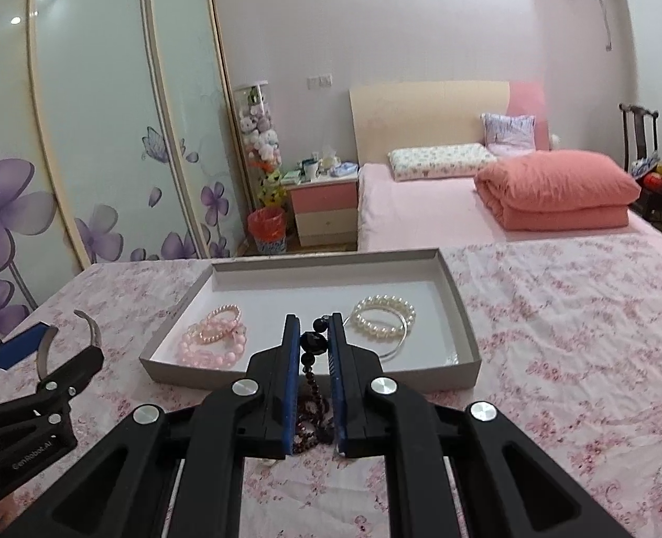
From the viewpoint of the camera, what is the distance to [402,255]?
415mm

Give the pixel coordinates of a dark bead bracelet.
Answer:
(313, 348)

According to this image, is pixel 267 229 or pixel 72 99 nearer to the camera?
pixel 72 99

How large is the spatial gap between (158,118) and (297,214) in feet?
3.560

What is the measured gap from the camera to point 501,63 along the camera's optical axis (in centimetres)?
172.8

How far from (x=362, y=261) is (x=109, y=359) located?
0.356 meters

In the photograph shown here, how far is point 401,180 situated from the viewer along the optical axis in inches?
69.46

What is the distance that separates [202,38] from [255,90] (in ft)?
1.816

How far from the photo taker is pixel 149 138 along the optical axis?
1272 millimetres

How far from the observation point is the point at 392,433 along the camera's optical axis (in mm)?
65

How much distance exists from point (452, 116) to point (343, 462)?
2.227 m

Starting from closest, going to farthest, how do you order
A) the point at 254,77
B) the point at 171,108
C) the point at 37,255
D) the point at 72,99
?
1. the point at 37,255
2. the point at 72,99
3. the point at 171,108
4. the point at 254,77

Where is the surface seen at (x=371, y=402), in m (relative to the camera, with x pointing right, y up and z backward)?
(0.010, -0.033, -0.075)

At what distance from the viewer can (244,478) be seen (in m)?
0.201

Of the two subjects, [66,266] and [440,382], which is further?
[66,266]

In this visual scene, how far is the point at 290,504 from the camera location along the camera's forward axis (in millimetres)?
182

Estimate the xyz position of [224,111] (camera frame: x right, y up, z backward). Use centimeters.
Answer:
(-74.8, 110.2, -200.6)

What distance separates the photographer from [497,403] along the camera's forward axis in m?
0.228
